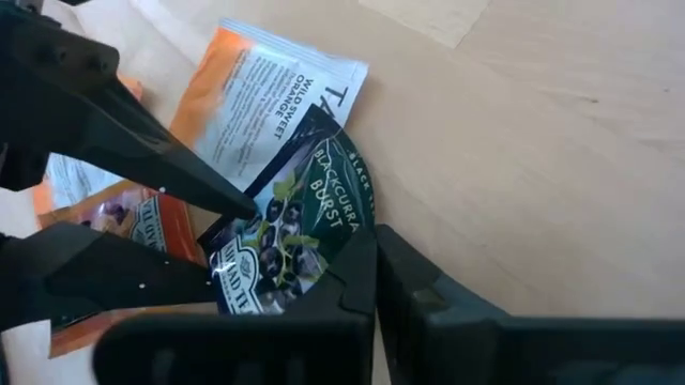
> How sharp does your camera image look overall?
Slightly soft, but large print is readable.
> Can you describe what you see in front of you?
My black gripper fingers are around a dark Ahmad Tea sachet with blackcurrants pictured on it. Other sachets with orange and white packaging lie beside and beneath it on the left. They are on a pale wooden surface that is mostly clear on the right.
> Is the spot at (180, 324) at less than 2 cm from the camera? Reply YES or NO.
NO
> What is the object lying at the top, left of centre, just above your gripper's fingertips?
It is a white and orange sachet labelled Wild Sweet Orange.
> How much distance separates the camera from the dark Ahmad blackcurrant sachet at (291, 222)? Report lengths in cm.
11.4
